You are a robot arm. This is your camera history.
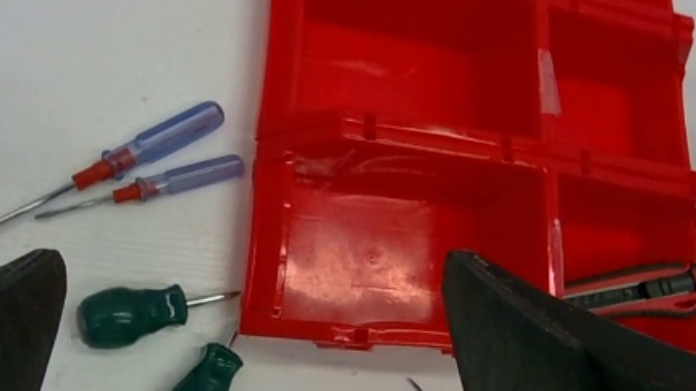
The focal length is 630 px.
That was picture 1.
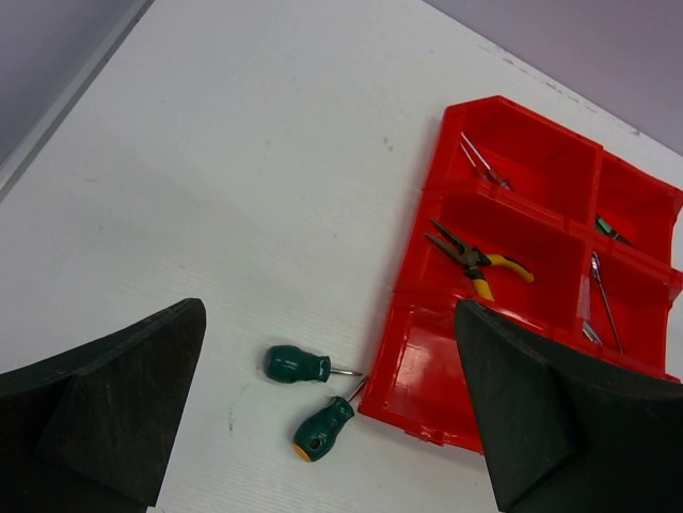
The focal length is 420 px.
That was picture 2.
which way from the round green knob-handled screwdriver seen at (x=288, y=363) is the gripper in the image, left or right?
Right

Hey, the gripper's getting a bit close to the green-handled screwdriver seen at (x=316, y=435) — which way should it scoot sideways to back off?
Right

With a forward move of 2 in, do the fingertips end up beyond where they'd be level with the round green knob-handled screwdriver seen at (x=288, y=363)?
No

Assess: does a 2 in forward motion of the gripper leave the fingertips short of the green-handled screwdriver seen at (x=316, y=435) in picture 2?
No

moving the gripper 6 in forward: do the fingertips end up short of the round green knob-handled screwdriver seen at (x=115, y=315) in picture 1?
No

